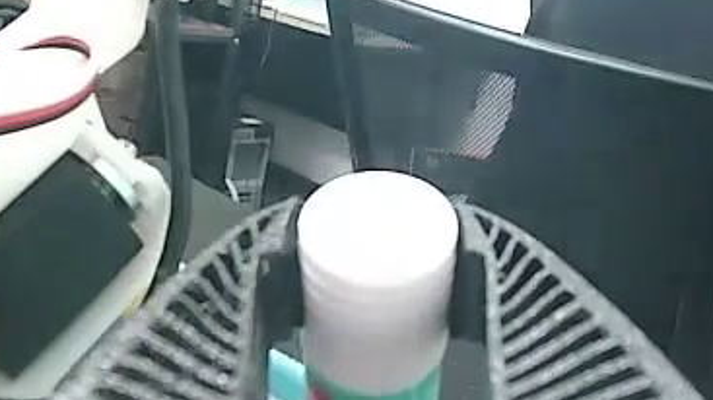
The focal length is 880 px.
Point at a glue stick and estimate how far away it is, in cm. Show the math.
Position in the image: (375, 232)
Endpoints: (305, 361), (440, 361)
Size in the image = 440 - 305 = 135 px
Physical size ~ 1.9 cm
Distance = focal length * physical size / size in the image = 880 * 1.9 / 135 = 12.4 cm
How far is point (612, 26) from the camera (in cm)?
84.5
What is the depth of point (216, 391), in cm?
8.9
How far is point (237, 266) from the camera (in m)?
0.11
